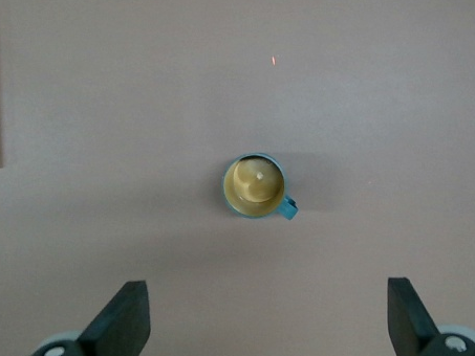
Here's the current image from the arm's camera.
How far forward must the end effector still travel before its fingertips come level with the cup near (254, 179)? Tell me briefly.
43.2 cm in the pointing direction.

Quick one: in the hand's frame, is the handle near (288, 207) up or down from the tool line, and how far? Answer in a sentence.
The TCP, moving up or down in the end effector's frame to center on the handle near (288, 207), needs to go 7.2 cm down.

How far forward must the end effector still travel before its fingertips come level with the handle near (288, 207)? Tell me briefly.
35.7 cm in the pointing direction.

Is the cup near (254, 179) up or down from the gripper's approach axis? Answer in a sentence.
In the gripper frame, pointing straight at the cup near (254, 179) requires the gripper to move down.

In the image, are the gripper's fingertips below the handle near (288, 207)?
Yes.

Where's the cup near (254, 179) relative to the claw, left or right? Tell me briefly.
Left, judging by the image.

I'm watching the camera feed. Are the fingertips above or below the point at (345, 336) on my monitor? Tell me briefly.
The fingertips appear above the point at (345, 336) in the image.

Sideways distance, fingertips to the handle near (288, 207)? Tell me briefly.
Roughly 0.6 cm to the right for the handle near (288, 207).

